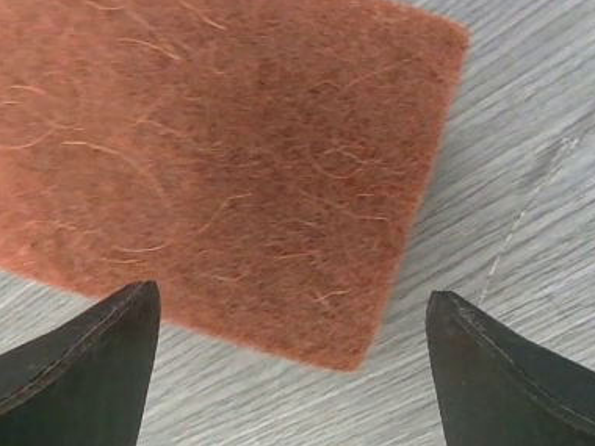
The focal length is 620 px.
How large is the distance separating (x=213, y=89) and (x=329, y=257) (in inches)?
2.05

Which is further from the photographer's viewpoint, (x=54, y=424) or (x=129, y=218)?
(x=129, y=218)

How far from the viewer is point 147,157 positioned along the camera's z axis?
162 mm

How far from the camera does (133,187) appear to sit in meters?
0.165

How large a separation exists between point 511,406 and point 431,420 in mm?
105

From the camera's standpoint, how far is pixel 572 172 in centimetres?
16.4

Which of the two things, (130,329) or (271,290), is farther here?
(271,290)

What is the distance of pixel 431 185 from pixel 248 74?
6.1 centimetres

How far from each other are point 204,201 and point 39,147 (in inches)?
1.90

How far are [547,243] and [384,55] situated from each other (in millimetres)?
71

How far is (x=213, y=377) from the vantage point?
0.679 feet

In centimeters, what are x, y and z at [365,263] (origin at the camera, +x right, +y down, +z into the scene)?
(1.8, 1.1, 15.9)

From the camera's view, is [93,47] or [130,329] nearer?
[130,329]

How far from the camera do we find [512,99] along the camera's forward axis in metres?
0.164

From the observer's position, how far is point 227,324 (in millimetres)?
172

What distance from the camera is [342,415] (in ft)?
0.649

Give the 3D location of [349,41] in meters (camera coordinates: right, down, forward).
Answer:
(0.013, -0.043, 0.147)

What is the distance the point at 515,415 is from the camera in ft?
0.295

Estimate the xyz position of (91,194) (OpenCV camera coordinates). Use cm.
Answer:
(-5.6, -0.8, 16.8)

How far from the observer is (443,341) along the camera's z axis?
0.134 meters

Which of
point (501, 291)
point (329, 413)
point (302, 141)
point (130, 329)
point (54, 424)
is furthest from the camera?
point (329, 413)

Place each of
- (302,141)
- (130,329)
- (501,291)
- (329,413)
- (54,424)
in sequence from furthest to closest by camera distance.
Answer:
(329,413) → (501,291) → (302,141) → (130,329) → (54,424)

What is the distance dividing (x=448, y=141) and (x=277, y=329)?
0.231ft
